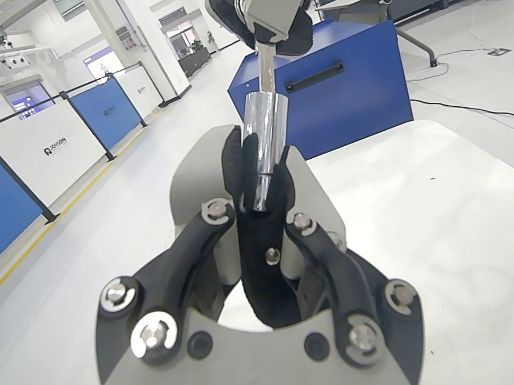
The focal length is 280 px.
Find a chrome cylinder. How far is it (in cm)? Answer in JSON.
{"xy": [266, 109], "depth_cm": 11.7}
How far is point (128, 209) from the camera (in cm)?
238.2
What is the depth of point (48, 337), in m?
1.377
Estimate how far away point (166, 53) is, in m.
5.912
